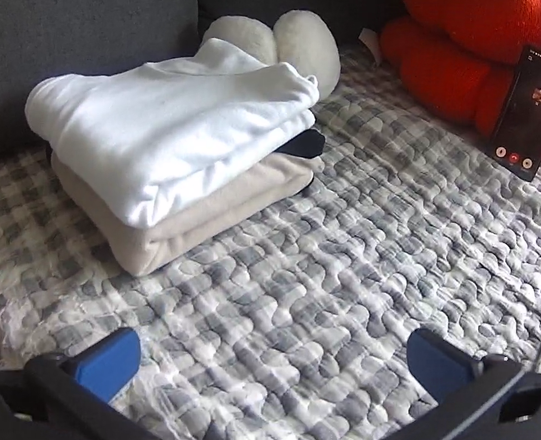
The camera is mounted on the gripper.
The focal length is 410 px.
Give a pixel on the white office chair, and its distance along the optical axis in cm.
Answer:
I can't answer that: there isn't a white office chair in the photo.
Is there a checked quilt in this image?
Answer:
Yep.
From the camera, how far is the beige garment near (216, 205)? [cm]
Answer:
The depth is 30.2 centimeters.
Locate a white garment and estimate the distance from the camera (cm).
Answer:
(172, 122), 26.9 centimeters
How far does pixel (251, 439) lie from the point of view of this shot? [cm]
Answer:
About 20.6 centimeters.
